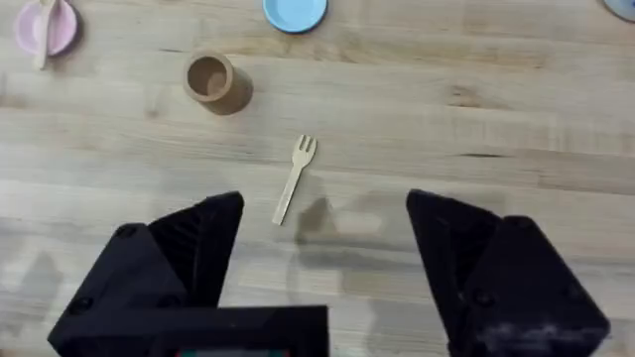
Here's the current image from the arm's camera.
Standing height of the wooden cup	2 in
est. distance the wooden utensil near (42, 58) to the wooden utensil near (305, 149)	14 in
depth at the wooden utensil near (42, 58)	18 in
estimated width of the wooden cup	2 in
